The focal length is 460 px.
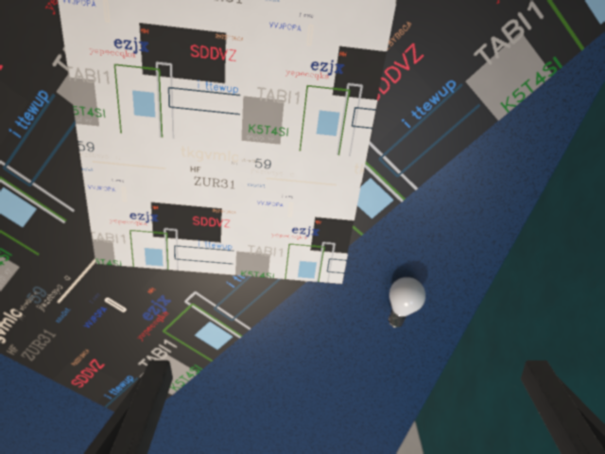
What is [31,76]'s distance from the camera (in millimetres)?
308

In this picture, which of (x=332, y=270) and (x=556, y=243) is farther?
(x=556, y=243)

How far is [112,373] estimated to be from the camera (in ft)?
1.49

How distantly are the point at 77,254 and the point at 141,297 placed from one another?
0.06 metres

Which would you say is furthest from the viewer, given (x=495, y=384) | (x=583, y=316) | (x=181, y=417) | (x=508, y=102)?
(x=495, y=384)

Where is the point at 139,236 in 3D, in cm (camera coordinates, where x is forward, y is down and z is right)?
(37.3, 0.8, -13.3)

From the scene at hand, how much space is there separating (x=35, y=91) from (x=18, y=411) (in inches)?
13.93

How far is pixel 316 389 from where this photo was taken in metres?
0.47

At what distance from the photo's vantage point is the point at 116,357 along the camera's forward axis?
443mm

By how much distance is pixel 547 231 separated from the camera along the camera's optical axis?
73.9 centimetres

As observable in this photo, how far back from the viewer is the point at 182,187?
0.35 m

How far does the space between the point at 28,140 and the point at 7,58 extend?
0.186ft

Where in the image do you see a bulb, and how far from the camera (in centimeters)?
(405, 300), 37.6 centimeters

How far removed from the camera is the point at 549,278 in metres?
0.71

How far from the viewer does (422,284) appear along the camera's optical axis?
40.3 centimetres

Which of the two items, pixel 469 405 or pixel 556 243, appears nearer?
pixel 556 243

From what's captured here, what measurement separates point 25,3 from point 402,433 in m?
0.52

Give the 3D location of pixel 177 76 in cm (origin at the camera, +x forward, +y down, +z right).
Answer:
(30.9, -10.2, -8.5)
